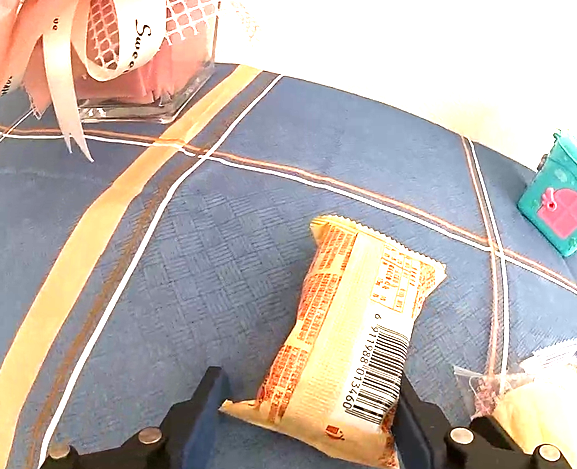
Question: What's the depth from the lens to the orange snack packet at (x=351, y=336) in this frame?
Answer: 9.6 centimetres.

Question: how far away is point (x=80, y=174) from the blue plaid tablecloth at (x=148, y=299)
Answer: 11.0 centimetres.

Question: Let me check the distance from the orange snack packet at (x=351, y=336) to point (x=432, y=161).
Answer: 18.9 centimetres.

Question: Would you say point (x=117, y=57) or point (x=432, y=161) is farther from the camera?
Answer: Point (x=432, y=161).

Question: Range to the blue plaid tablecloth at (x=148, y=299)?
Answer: 13.0 centimetres.

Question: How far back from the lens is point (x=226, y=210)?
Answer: 16.6 centimetres.

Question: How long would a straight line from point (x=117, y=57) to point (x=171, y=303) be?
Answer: 11.0 centimetres.

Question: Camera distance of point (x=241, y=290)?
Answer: 13.9 centimetres.

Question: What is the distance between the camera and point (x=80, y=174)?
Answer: 17.4 centimetres.

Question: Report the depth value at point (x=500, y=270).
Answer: 16.8 centimetres.

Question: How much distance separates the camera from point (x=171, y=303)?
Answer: 13.0 centimetres.

